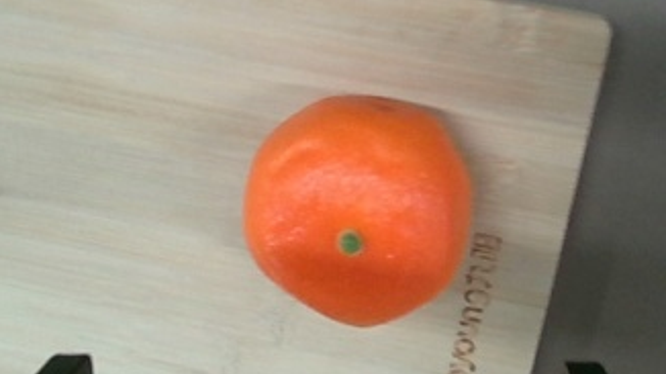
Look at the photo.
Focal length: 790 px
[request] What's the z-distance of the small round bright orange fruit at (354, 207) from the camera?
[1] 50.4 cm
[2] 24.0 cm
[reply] 2
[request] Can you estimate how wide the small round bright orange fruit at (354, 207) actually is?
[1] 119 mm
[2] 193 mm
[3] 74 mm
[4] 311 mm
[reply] 3
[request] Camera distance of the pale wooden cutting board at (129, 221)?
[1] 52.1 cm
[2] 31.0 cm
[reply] 2
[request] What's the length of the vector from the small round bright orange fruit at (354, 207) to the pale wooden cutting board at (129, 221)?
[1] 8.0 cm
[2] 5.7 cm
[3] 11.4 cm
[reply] 3
